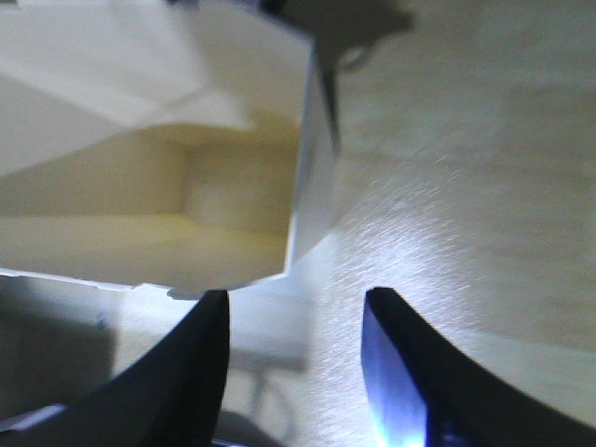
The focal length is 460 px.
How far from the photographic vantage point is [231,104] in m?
0.553

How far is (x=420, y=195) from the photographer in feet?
2.297

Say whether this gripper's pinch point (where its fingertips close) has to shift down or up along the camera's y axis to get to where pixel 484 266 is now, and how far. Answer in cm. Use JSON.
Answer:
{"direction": "down", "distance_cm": 5.7}

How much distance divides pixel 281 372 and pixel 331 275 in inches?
6.94

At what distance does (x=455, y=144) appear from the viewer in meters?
0.700

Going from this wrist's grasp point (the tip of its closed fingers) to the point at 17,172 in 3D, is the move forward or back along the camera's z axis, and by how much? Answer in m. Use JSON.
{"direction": "forward", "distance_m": 0.307}

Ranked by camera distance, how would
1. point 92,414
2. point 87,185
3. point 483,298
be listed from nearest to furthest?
point 92,414
point 87,185
point 483,298

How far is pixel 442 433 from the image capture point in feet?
0.217

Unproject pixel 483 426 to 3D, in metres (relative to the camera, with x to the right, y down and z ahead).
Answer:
(0.025, 0.029, 0.062)

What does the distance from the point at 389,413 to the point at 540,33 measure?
0.829m

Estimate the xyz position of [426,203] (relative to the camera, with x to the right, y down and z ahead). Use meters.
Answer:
(0.194, -0.007, 0.699)

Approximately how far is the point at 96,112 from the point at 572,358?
2.466ft

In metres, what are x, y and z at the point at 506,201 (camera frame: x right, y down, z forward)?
(0.305, -0.009, 0.682)

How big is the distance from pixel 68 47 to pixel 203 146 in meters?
0.368

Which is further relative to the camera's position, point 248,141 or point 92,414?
point 248,141

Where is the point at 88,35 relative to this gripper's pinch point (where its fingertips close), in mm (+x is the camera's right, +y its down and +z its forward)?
(-172, -170, 258)

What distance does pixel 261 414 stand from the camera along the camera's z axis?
0.782 meters

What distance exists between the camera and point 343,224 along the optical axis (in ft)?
2.371

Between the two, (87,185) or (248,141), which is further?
(248,141)

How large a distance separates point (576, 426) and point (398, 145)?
2.184ft

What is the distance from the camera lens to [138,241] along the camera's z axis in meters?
0.502

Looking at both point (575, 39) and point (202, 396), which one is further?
point (575, 39)

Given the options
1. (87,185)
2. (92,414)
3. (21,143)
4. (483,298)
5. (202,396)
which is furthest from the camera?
(483,298)

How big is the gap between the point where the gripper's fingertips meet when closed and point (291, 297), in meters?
0.610

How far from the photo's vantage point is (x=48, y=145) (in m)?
0.462

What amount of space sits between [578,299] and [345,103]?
1.495 ft

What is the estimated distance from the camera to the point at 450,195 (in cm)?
69.6
